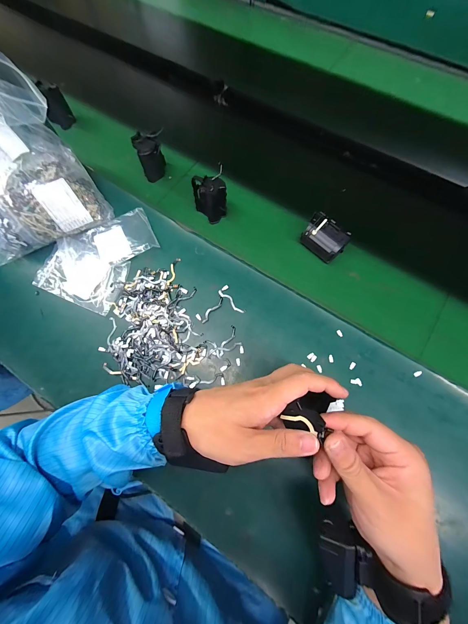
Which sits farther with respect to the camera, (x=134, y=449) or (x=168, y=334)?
(x=168, y=334)

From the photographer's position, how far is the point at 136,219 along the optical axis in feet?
1.425

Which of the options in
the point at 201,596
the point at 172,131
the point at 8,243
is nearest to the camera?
the point at 201,596

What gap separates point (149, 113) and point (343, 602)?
2.948 feet

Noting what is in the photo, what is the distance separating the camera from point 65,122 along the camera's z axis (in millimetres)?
509

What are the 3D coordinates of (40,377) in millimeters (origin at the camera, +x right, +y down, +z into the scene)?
(-287, 97, 364)

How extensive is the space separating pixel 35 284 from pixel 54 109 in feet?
1.220

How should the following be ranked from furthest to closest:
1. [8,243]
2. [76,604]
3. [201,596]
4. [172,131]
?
[172,131]
[8,243]
[201,596]
[76,604]

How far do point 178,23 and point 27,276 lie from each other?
3.277 feet

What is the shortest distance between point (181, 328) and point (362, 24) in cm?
88.3

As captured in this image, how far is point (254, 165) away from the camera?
0.700 m

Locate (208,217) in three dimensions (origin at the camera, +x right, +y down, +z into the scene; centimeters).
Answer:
(-4.5, -16.9, 43.8)

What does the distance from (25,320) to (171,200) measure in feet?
1.036

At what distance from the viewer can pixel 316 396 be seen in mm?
271

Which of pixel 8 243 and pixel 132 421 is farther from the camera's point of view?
pixel 8 243

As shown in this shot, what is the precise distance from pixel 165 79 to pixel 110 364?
65.4 cm

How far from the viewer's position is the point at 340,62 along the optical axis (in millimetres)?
561

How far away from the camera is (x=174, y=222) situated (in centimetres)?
42.7

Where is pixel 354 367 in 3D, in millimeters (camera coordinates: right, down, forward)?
(173, 79, 350)

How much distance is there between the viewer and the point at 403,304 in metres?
0.386

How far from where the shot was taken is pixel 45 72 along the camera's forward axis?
1.577ft

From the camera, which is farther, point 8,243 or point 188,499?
point 8,243

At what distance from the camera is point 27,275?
41.0 cm
